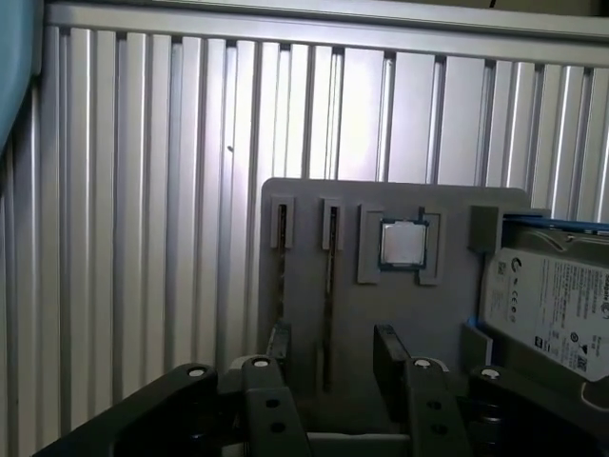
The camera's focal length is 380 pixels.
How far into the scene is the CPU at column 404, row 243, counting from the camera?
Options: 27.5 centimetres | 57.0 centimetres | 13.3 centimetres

27.5 centimetres

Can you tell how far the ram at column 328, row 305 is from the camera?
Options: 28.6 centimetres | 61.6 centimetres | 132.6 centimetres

28.6 centimetres

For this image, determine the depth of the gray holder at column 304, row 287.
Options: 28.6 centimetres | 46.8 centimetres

28.6 centimetres

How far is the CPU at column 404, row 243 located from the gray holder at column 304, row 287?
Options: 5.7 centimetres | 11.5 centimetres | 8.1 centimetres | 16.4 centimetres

8.1 centimetres

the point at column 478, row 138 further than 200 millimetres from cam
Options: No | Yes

Yes

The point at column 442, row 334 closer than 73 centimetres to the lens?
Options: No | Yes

Yes

